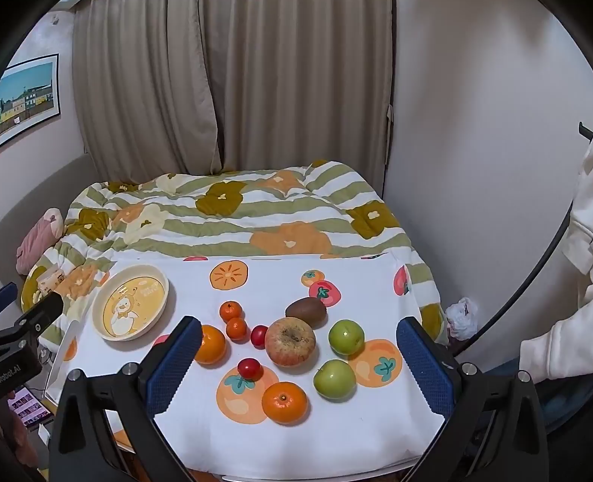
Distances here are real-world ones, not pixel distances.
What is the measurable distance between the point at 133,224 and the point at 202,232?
42.5 cm

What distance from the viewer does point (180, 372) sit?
76 millimetres

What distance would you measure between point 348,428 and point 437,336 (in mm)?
492

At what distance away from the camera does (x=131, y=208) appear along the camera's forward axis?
1026 millimetres

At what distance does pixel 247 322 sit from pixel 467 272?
0.807 m

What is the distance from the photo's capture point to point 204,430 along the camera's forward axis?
21.6cm

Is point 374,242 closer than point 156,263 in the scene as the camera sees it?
No

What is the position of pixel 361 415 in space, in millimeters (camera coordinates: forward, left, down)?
(240, -89, 235)

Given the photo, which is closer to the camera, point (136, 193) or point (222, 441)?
point (222, 441)

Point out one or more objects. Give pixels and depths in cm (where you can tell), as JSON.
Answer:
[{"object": "kiwi", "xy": [306, 311], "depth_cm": 35.0}, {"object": "big reddish apple", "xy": [290, 342], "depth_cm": 28.0}, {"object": "wall", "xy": [466, 146], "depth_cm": 64.3}, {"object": "pink plush", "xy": [37, 236]}, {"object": "striped floral duvet", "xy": [229, 218], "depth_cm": 95.8}]

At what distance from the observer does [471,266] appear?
679 mm

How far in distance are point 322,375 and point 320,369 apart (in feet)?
0.046

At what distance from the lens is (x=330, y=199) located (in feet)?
3.598

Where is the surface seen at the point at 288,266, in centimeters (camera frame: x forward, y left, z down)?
(47.7, 1.7, 5.3)

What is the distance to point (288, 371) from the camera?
0.301 m

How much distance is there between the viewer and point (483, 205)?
600mm

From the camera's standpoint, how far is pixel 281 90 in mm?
1133

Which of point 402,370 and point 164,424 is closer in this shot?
point 164,424
